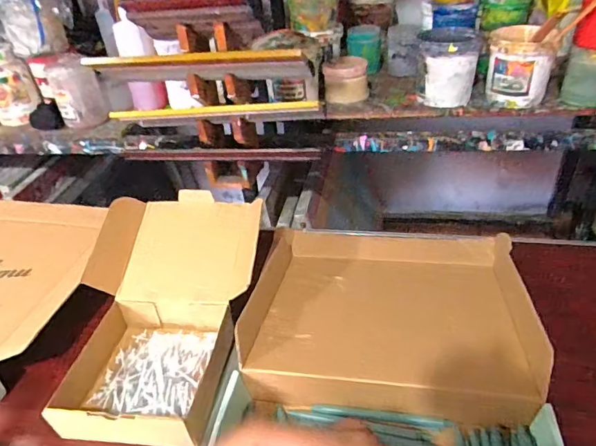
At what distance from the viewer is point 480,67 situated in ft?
3.08

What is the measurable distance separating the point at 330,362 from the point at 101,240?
0.34 m

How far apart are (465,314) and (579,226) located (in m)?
1.00

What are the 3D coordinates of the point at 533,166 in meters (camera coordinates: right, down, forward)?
(0.809, -0.194, 1.544)

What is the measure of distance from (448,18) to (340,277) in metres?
0.63

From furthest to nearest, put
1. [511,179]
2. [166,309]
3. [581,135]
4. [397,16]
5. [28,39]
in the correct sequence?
[511,179]
[397,16]
[28,39]
[581,135]
[166,309]

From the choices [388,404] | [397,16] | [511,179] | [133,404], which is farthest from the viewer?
[511,179]

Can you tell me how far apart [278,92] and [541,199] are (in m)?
1.08

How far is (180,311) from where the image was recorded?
1.849 feet

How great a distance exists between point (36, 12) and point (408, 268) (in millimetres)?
826

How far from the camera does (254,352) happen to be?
495mm

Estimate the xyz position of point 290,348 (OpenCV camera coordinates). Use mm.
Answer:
(-8, 141, 503)

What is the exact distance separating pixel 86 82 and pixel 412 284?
77.2cm

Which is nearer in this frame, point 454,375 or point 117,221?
point 454,375

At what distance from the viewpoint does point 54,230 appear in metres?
0.70

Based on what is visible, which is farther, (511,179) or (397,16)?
(511,179)

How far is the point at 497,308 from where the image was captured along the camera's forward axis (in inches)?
21.59

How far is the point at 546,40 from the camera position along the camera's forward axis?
0.77 m

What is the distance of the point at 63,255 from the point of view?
645 millimetres

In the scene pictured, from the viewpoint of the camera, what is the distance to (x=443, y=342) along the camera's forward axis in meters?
0.51

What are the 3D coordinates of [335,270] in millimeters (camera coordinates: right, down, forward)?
(54, 69, 644)

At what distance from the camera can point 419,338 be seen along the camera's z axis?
51.6 centimetres

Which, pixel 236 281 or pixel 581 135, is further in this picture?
pixel 581 135
